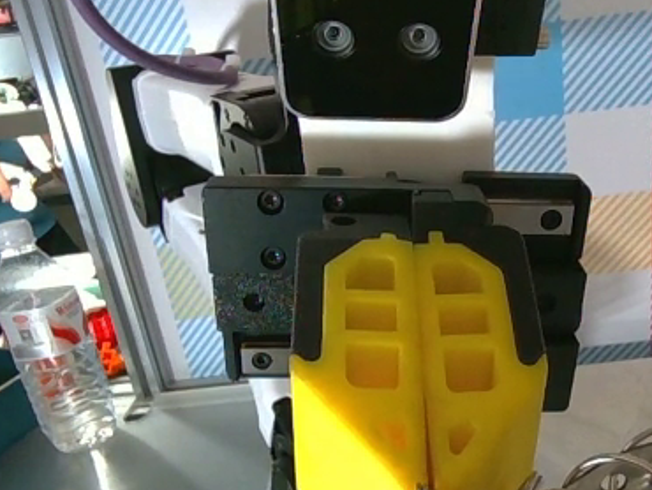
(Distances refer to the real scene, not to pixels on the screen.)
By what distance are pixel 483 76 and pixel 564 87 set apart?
530mm

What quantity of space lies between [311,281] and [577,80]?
58.5cm

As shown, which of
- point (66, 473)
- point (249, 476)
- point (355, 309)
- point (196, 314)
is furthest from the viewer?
point (196, 314)

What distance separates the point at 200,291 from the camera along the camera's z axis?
29.99 inches

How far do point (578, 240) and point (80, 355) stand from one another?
1.946 ft

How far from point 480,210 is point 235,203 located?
5.9cm

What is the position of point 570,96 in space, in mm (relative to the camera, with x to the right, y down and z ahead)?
(237, -145, 655)

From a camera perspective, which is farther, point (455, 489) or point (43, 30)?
point (43, 30)

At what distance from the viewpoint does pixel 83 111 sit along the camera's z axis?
0.703 meters

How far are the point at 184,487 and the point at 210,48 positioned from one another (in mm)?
406

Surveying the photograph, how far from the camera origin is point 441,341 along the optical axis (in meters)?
0.131

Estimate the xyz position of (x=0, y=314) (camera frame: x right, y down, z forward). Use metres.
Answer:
(-0.291, 0.064, 0.660)

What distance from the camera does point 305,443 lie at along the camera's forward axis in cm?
12.7

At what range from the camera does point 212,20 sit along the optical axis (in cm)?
67.7

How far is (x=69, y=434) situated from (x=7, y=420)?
0.213 ft

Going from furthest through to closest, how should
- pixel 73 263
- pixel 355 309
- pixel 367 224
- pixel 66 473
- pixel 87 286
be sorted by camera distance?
1. pixel 73 263
2. pixel 87 286
3. pixel 66 473
4. pixel 367 224
5. pixel 355 309

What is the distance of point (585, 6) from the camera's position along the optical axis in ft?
2.056

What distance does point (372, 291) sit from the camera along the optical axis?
14.1 centimetres

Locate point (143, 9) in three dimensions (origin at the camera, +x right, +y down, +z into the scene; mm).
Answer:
(-167, -218, 680)

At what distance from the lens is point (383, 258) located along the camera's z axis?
14.8 centimetres

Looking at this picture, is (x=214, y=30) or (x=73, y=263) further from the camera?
(x=73, y=263)

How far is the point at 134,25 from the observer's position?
686 mm
